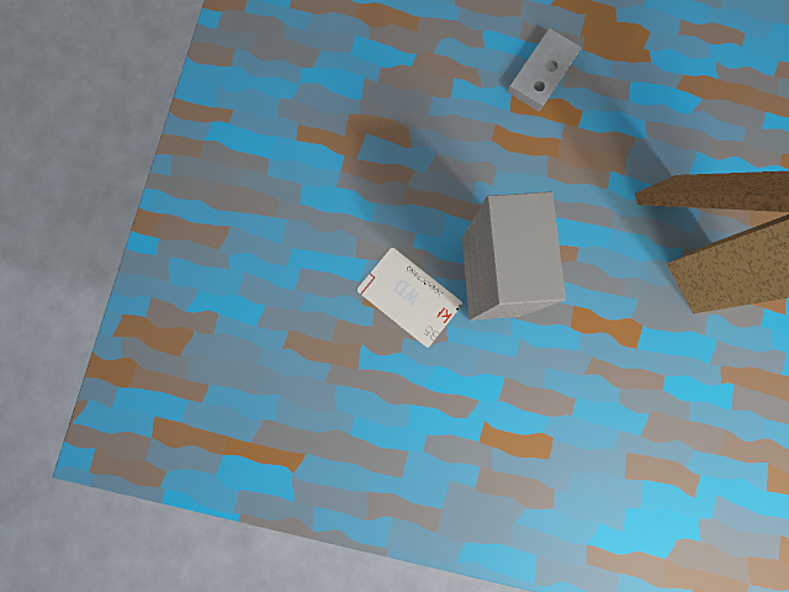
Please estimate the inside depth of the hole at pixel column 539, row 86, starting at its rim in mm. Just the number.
10
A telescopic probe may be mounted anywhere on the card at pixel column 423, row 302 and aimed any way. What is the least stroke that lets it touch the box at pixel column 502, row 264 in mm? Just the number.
5
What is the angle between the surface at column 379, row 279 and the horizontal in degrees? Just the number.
0
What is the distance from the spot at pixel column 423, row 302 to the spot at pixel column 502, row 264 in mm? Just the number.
126
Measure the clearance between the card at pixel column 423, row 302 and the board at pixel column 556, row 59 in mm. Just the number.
197
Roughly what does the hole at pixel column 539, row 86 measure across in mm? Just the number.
11
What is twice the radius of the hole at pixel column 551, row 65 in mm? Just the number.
12
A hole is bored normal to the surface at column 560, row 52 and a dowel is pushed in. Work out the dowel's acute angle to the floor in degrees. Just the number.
90
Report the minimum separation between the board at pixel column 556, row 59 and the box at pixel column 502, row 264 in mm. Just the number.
131
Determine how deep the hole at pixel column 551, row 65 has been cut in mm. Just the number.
5
